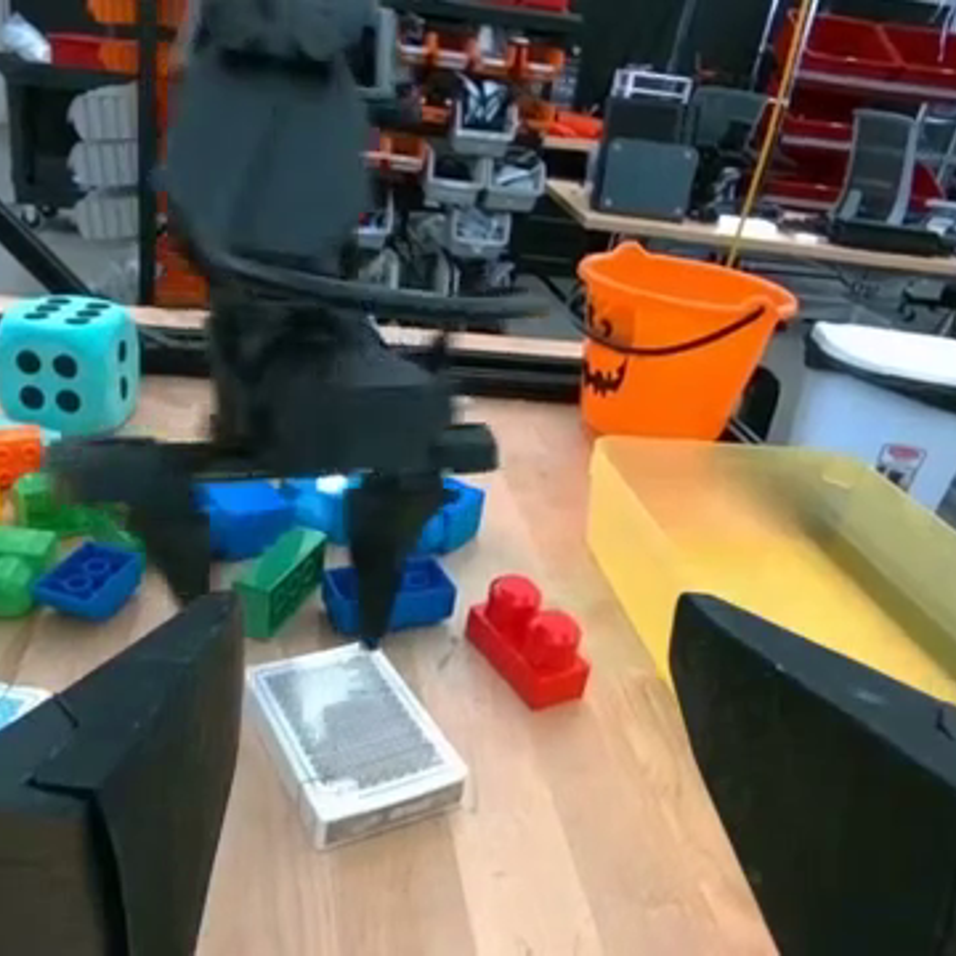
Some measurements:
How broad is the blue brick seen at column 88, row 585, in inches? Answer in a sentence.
Side to side, the width of the blue brick seen at column 88, row 585 is about 1.6 in.
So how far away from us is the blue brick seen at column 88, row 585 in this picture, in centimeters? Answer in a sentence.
From the lens, the blue brick seen at column 88, row 585 is about 41.4 cm away.
